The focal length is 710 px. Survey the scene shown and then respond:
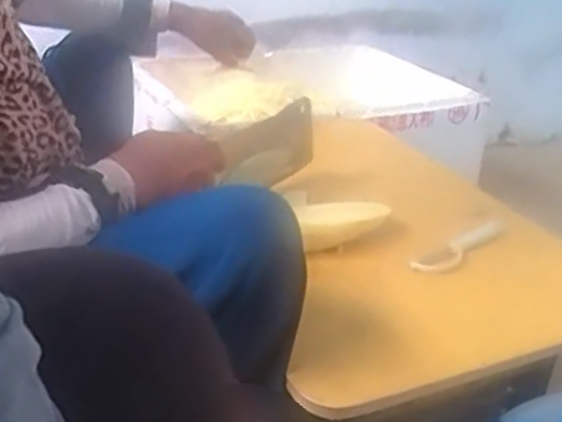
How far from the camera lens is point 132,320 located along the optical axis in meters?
0.348

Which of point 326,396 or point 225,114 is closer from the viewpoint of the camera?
point 326,396

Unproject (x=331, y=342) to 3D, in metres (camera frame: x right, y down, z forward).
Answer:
(0.044, 0.113, 0.617)

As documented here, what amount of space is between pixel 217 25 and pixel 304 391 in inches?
22.36

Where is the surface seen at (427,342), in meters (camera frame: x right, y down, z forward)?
(0.128, 0.115, 0.621)

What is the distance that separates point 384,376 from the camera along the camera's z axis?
0.577m

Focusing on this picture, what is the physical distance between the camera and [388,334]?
633mm

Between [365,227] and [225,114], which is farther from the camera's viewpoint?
[225,114]

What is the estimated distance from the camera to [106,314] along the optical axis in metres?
0.349

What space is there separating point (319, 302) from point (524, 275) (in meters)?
0.255

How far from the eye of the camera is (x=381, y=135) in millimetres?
1103

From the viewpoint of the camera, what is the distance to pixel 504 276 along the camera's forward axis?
77.3cm

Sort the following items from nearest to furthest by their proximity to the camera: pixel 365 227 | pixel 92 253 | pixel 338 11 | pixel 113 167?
1. pixel 92 253
2. pixel 113 167
3. pixel 365 227
4. pixel 338 11

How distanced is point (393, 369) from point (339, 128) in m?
0.639

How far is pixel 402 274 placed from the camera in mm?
730

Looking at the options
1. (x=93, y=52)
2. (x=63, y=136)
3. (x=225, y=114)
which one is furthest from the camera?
(x=225, y=114)

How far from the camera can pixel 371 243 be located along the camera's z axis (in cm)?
78.3

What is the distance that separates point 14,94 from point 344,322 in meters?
0.353

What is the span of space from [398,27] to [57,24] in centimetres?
91.4

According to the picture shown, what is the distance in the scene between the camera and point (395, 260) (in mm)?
760

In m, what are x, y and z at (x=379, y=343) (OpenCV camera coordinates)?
(0.086, 0.116, 0.621)

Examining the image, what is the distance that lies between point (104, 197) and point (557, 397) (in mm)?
557

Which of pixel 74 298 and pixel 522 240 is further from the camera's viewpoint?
pixel 522 240
